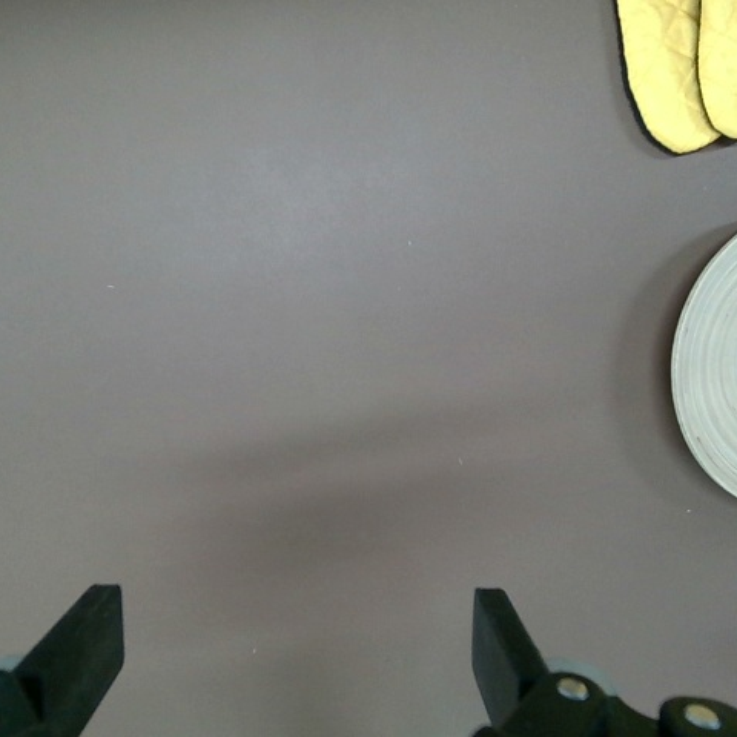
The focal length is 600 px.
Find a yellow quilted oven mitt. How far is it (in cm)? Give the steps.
Location: (659, 29)
Edge pixels: (628, 79), (695, 70)
Size in pixels = sqrt((695 - 628)**2 + (79 - 70)**2) = 68 px
Actual size ~ 5.7 cm
Distance = focal length * actual size / size in pixels = 600 * 5.7 / 68 = 50.3 cm
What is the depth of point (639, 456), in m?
0.577
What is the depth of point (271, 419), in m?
0.565
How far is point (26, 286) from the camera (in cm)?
54.7
